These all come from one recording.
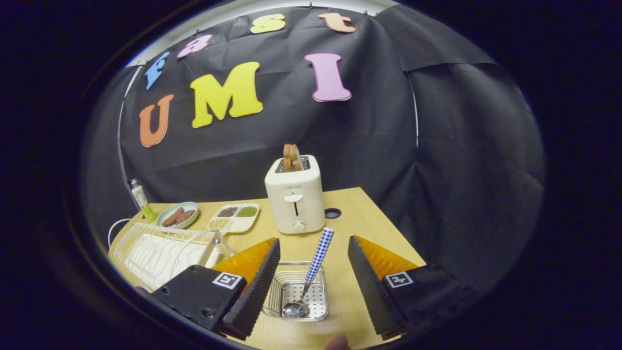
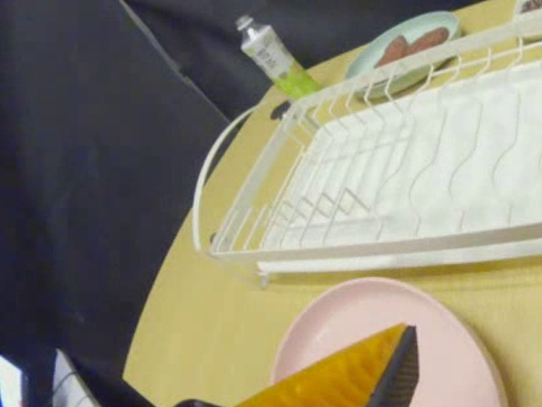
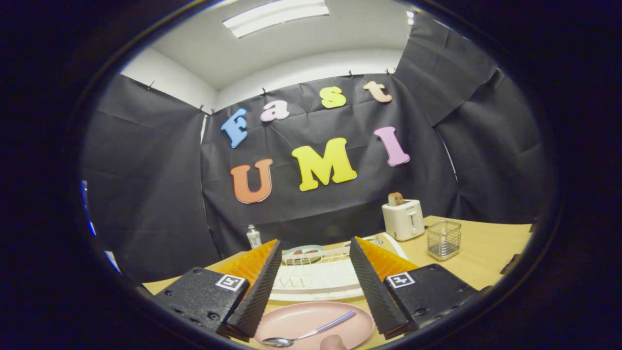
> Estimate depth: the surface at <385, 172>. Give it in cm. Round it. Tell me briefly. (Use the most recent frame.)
I'd estimate 90 cm.
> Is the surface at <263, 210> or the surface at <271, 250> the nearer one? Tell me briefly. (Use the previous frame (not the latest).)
The surface at <271, 250> is the nearer one.
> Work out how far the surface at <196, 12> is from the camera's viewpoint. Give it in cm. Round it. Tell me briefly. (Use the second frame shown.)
Depth: 99 cm.
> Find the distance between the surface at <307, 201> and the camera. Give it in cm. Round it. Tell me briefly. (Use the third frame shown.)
91 cm.
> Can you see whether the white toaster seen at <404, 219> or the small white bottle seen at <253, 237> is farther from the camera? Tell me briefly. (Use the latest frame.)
The small white bottle, it's more distant.
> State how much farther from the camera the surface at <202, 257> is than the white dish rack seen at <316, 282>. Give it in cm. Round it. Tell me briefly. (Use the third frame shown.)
38 cm.
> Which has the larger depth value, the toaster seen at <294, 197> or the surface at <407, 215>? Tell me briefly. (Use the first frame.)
Looks like the surface at <407, 215>.
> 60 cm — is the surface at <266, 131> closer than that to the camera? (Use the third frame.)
no
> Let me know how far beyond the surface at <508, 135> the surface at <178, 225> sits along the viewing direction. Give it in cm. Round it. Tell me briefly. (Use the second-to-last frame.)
It's 85 cm farther away.
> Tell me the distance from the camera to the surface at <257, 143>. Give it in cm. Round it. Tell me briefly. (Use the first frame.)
60 cm.
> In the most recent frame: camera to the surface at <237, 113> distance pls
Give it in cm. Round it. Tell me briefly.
Its depth is about 113 cm.
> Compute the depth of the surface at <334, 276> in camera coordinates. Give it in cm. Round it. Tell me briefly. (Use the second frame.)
Around 38 cm.
